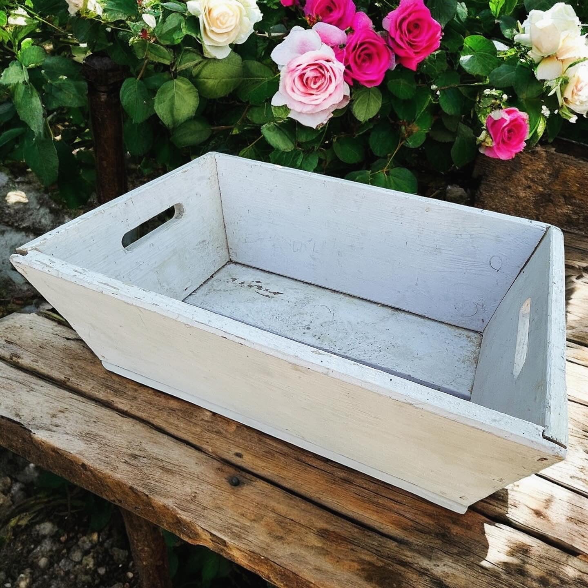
[request] Check whether the width of the pink rose at (308, 78) is under 0.049 m.
[reply] no
[request] What is the longest dimension of the green rose leaf at (29, 107)?
[reply] 0.092 m
[request] Which sits further from the lens, the pink rose at (308, 78) or the rusty metal pole at (105, 125)?
[reply] the rusty metal pole
[request] the depth at the green rose leaf at (29, 107)?
[reply] 0.876 m
